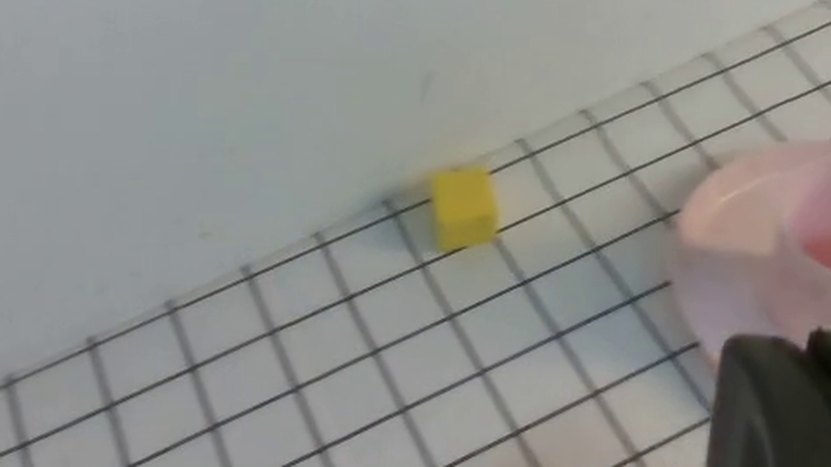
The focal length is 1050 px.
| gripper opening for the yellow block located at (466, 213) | 1.5 inches |
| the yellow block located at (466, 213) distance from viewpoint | 25.4 inches |
